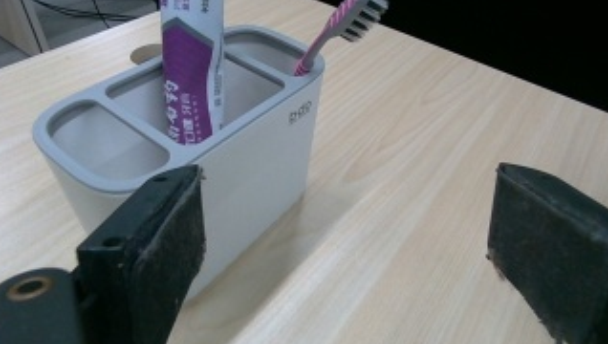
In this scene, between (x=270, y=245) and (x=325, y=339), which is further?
(x=270, y=245)

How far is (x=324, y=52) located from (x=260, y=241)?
270 millimetres

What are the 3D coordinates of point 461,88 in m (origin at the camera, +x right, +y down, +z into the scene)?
(0.172, -0.091, 0.444)

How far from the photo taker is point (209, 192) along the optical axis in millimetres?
203

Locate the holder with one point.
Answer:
[245,159]

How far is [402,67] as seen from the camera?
0.47m

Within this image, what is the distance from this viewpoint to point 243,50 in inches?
10.75

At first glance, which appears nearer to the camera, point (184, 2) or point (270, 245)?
point (184, 2)

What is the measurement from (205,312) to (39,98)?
0.882 feet

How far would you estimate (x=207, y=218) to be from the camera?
216 millimetres

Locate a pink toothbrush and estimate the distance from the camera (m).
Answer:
[337, 31], 0.200 m

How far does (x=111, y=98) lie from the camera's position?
217mm

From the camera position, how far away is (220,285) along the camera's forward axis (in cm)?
26.2

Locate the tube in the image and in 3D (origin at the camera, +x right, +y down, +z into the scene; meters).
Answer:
[190, 44], at (-0.060, -0.067, 0.219)

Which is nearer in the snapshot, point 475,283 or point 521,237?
point 521,237

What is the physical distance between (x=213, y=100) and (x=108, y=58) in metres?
0.25

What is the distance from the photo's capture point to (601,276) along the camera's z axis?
6.5cm

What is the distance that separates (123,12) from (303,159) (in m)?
1.87

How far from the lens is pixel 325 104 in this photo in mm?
406

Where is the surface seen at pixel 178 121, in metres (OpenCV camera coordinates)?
(-0.072, -0.029, 0.240)
